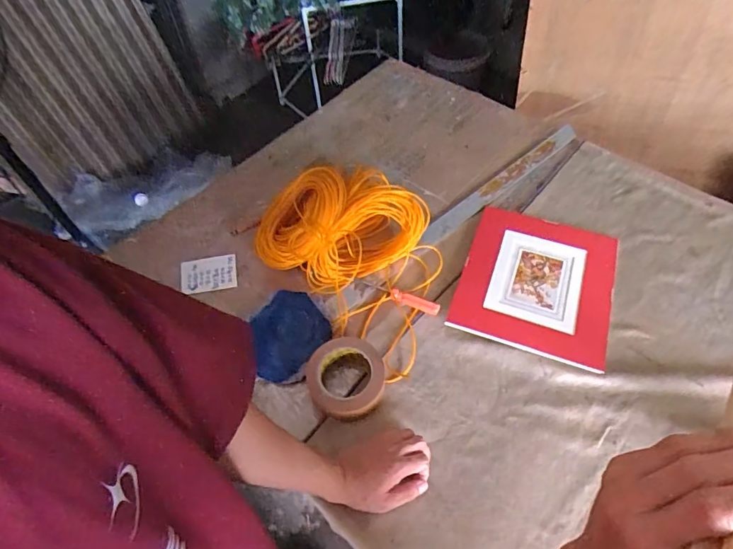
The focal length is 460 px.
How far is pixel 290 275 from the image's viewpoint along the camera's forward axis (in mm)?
854

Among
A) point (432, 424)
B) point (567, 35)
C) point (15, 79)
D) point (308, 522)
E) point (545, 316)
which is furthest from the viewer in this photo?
point (15, 79)

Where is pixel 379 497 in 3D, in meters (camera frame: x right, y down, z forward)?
(0.016, 0.286, 0.598)

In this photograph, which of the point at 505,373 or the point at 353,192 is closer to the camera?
the point at 505,373

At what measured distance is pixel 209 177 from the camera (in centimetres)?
209.5

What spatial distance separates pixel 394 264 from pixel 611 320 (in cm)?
37.0

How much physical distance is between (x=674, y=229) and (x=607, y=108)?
21.36 inches

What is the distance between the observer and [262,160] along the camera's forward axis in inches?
41.40

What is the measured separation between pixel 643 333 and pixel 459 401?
0.317 meters

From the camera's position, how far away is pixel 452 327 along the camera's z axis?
0.765 meters

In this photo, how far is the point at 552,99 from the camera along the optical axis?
4.207ft

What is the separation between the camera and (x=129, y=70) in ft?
6.653

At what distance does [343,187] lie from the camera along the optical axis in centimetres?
82.7

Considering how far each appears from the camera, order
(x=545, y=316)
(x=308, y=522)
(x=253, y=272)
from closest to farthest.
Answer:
(x=545, y=316), (x=253, y=272), (x=308, y=522)

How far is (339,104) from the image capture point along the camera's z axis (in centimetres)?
114.5

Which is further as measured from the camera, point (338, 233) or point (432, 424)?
point (338, 233)

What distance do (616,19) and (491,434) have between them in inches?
40.57

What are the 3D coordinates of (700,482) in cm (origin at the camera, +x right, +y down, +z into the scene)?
(16.9, 10.5, 23.5)

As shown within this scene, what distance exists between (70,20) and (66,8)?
0.043 meters

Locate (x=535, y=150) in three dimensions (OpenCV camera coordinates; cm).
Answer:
(36.1, -26.7, 99.6)

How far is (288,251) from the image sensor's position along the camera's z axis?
78.6 cm

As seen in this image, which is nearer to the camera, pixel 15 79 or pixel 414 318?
pixel 414 318

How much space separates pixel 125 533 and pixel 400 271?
24.62 inches
